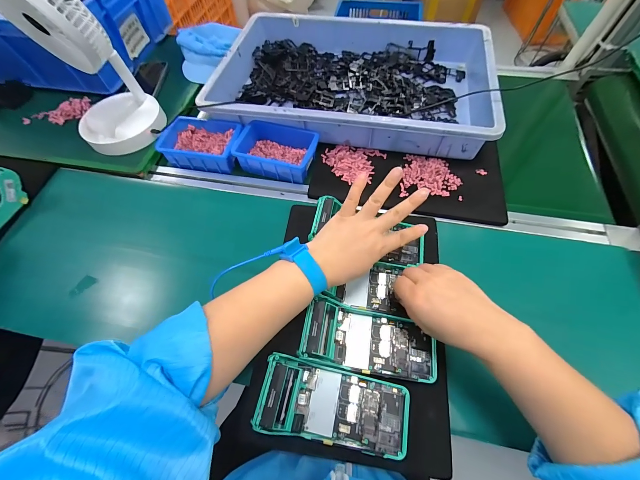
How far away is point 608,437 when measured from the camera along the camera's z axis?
224 millimetres

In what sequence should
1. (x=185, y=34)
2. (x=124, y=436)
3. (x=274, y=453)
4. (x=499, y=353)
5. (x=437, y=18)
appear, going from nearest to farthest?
(x=124, y=436)
(x=499, y=353)
(x=274, y=453)
(x=185, y=34)
(x=437, y=18)

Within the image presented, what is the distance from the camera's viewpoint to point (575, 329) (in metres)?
0.47

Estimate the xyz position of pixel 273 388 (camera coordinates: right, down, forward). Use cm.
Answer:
(-4.9, 15.9, 29.5)

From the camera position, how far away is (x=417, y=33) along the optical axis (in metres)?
0.63

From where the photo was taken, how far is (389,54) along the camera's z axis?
657 millimetres

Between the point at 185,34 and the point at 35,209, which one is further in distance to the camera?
the point at 185,34

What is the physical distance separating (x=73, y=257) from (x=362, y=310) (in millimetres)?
622

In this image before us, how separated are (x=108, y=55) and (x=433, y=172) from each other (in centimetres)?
61.0

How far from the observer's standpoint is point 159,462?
194 mm

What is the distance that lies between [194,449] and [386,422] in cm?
21.1

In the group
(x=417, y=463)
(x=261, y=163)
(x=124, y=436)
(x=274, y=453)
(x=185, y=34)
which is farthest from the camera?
(x=185, y=34)

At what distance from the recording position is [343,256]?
1.058 ft

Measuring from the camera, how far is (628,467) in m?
0.21

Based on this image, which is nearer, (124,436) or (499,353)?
(124,436)

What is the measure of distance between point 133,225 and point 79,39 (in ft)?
1.37

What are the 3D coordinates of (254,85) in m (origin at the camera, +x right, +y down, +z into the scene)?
(-0.149, -0.353, 0.625)

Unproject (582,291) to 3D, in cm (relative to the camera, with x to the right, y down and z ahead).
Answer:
(44.3, 8.7, 46.3)

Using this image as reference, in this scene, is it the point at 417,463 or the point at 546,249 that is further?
the point at 546,249

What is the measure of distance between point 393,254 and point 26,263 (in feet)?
2.11

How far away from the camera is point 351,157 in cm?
53.1

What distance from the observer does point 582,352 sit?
0.46m

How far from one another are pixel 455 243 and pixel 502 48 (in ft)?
6.25
